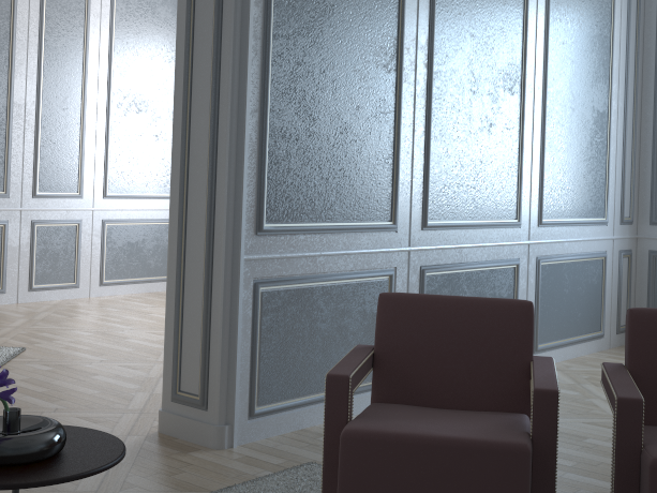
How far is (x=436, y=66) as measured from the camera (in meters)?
4.16

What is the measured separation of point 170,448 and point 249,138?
1.10 m

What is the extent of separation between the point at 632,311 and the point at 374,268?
4.89ft

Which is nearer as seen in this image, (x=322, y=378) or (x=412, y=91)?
(x=322, y=378)

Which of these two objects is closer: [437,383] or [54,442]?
[54,442]

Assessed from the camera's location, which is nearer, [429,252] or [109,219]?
[429,252]

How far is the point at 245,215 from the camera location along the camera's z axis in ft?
11.0

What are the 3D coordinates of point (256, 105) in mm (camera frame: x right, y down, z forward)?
(-255, -501, 3359)

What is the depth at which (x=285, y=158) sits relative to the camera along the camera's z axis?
3.49 m

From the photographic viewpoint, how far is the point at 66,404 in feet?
13.0

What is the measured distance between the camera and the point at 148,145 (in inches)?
296

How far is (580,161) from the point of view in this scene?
5.23 m

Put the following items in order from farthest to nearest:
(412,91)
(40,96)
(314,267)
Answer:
(40,96)
(412,91)
(314,267)

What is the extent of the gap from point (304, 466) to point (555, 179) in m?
2.51

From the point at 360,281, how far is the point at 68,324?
2.74 m

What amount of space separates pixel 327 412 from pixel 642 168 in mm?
4036

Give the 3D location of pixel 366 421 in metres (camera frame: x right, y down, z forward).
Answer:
(0.09, 0.42, 2.35)

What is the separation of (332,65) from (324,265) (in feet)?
2.53

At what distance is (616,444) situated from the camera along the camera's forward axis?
7.34 feet

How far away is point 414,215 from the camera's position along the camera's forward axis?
4106 mm

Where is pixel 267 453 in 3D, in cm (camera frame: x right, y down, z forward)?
(-21, 71, 334)

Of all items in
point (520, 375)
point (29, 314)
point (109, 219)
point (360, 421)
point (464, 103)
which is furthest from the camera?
point (109, 219)

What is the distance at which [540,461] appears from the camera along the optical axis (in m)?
2.30
